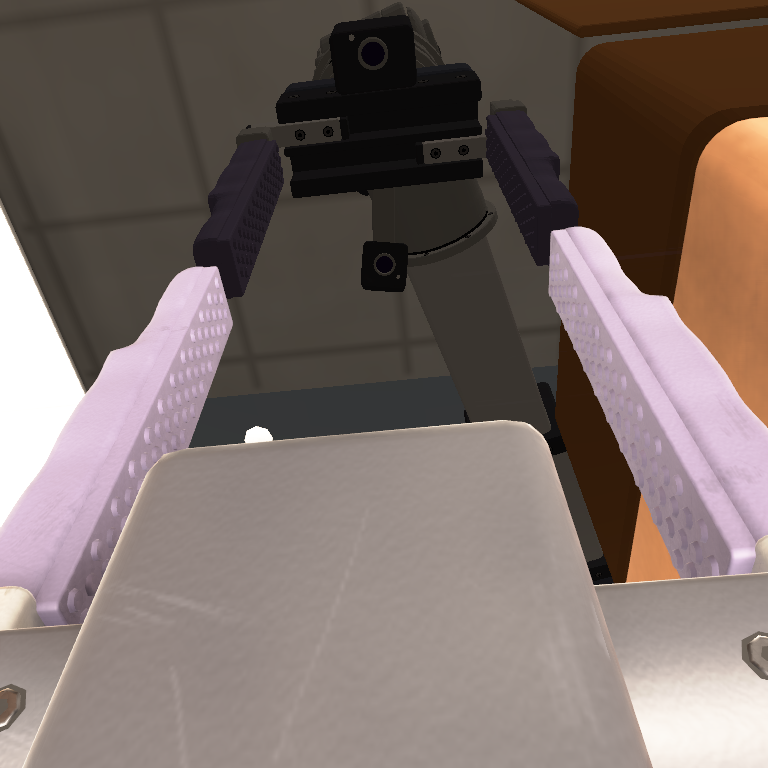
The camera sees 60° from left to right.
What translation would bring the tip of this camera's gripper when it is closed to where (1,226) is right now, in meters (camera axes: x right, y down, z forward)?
(-0.557, -0.203, 0.801)

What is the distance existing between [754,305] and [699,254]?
1.07 inches

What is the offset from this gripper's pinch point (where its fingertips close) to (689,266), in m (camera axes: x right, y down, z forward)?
(0.074, -0.002, -0.004)

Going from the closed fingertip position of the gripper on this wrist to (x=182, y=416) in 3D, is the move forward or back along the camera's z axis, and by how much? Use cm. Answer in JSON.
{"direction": "back", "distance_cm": 3.6}

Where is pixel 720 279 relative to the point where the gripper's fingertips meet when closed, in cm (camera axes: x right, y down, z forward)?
(7.4, 0.3, -2.0)

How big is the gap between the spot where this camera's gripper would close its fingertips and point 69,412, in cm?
113.8

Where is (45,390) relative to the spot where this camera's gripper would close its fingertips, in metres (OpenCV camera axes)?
(-0.577, 0.037, 0.967)

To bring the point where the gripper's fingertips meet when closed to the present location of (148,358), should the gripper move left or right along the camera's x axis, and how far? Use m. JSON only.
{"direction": "left", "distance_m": 0.046}

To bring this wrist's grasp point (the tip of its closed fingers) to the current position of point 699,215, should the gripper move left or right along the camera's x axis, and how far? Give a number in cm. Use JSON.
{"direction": "right", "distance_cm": 7.3}

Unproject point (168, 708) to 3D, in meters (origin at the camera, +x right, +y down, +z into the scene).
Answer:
(-0.011, 0.017, 0.034)

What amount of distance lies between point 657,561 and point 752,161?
0.397 ft

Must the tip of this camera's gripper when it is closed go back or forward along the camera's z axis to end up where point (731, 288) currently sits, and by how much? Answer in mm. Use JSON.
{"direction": "back", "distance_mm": 25}

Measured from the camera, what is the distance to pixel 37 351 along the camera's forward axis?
3.574ft

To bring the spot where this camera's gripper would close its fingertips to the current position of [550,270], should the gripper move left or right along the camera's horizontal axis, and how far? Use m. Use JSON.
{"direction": "right", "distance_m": 0.040}

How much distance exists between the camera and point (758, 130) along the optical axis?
0.463 ft

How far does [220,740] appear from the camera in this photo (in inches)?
1.28

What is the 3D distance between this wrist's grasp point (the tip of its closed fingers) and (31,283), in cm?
101.8

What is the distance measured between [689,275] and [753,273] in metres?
0.03

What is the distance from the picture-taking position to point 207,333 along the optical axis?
5.88 inches

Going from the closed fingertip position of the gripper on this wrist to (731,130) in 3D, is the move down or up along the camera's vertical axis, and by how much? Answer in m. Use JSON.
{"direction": "up", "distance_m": 0.029}
